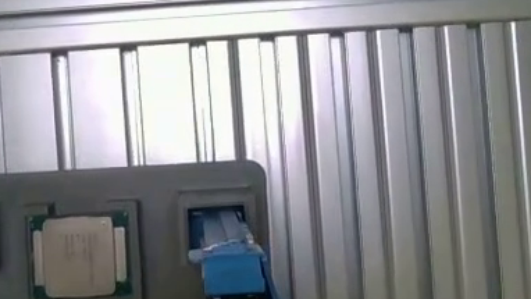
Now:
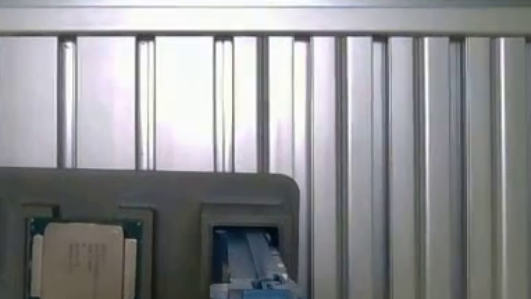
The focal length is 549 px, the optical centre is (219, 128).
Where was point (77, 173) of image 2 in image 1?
[69, 173]
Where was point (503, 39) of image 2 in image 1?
[447, 27]
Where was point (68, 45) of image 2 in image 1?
[60, 59]
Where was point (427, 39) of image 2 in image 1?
[379, 32]
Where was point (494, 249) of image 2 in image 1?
[452, 217]
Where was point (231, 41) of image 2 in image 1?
[204, 45]
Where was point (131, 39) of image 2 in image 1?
[115, 51]
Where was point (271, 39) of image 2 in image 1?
[240, 42]
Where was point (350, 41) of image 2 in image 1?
[311, 38]
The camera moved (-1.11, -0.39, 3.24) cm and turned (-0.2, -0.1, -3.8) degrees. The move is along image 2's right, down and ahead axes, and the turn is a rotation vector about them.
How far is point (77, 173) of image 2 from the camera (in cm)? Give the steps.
Match in image 1: (69, 173)
Lens distortion: small
Corrected for the turn = (69, 173) rotated by (0.2, 0.1, 3.8) degrees = (67, 161)
Parallax in y = 161 − 173 = -12 px
Pixels from centre = 161 − 128 = 33 px
Depth = (focal length × move down − pixels from centre × move ahead) ÷ parallax = (549 × (-0.39) − 33 × 3.24) ÷ (-12) = (-214.11 − 106.92) ÷ (-12) = -321.03 ÷ (-12) = 26.8 cm
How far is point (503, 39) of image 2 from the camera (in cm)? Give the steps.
Match in image 1: (447, 27)
Lens distortion: small
Corrected for the turn = (447, 27) rotated by (0.2, 0.1, 3.8) degrees = (455, 40)
Parallax in x = 455 − 503 = -48 px
Pixels from centre = 455 − 219 = 236 px
Depth = (focal length × move right − pixels from centre × move ahead) ÷ parallax = (549 × (-1.11) − 236 × 3.24) ÷ (-48) = (-609.39 − 764.64) ÷ (-48) = -1374.03 ÷ (-48) = 28.6 cm
